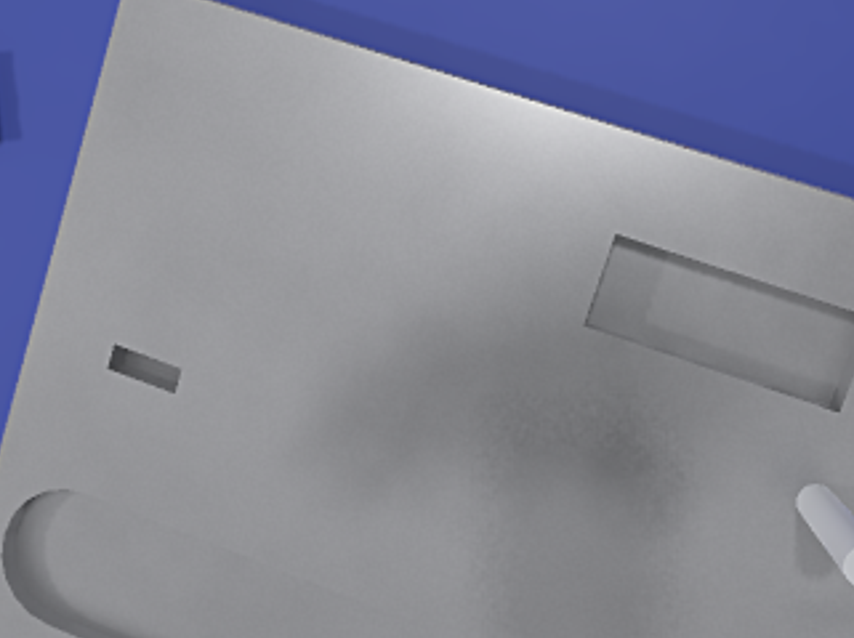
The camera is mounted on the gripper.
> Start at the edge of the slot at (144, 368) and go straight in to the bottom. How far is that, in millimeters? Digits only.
6
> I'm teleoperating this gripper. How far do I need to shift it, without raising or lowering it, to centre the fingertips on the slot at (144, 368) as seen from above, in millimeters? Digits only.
71
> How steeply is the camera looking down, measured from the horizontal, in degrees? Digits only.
78
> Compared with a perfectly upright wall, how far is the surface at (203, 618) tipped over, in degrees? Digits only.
90
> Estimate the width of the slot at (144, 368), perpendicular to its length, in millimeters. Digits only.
5
